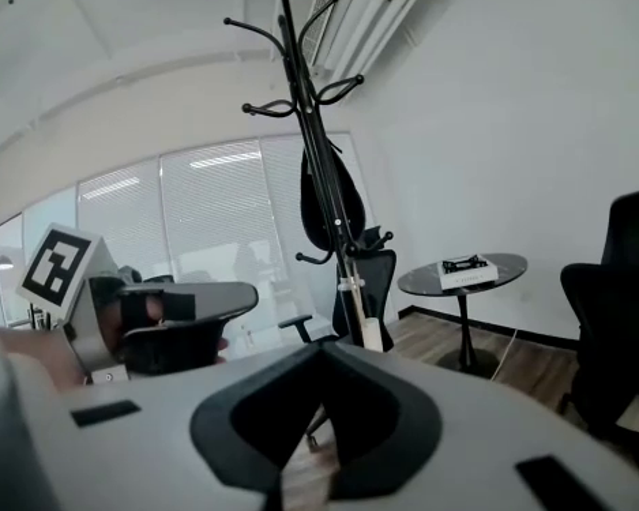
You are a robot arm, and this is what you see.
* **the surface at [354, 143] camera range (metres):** 2.25
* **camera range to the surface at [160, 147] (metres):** 1.64
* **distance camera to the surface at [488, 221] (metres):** 1.29
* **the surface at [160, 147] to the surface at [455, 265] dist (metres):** 2.70
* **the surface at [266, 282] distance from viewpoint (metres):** 1.93
